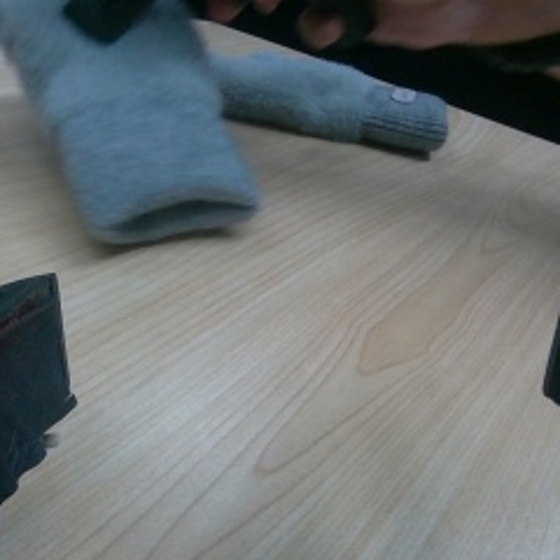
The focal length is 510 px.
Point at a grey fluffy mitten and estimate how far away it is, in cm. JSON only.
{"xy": [127, 99], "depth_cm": 23.3}
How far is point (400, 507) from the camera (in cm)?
14.8
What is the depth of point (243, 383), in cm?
17.8
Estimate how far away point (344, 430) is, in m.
0.167
